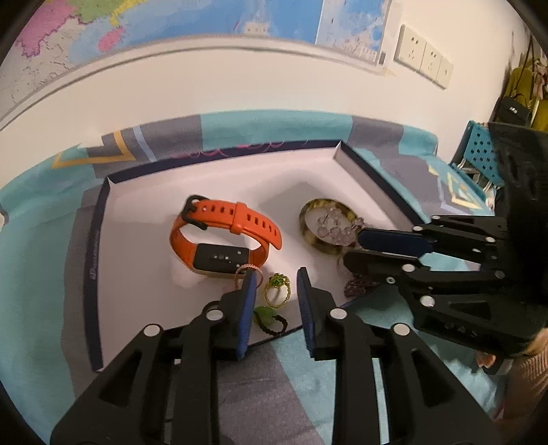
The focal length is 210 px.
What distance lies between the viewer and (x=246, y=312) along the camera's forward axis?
3.45 inches

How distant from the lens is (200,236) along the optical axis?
0.557 ft

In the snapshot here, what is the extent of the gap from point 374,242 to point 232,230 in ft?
0.354

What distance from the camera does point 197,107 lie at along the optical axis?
24.0cm

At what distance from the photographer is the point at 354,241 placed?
17.5cm

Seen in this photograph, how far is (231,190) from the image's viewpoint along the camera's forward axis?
0.212m

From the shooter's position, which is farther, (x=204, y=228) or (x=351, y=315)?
(x=204, y=228)

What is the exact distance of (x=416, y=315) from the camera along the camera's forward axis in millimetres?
83

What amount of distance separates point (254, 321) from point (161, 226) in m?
0.115

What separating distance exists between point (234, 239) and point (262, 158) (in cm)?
11.2

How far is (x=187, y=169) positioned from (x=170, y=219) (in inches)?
2.46

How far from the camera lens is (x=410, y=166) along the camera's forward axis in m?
0.327

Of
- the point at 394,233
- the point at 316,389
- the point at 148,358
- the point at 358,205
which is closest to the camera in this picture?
the point at 148,358

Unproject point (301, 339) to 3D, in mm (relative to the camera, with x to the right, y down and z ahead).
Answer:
(18, 81, 127)

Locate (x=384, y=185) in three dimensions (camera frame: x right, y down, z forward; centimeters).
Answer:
(12.9, -4.3, 22.3)

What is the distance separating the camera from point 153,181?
0.196 metres

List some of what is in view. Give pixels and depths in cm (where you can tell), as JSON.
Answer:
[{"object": "orange fitness band", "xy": [219, 236]}, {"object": "shallow white box", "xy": [219, 164], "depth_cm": 22.1}, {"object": "green stone", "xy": [278, 289], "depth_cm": 15.0}, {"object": "green-beaded cord", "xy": [269, 318]}]
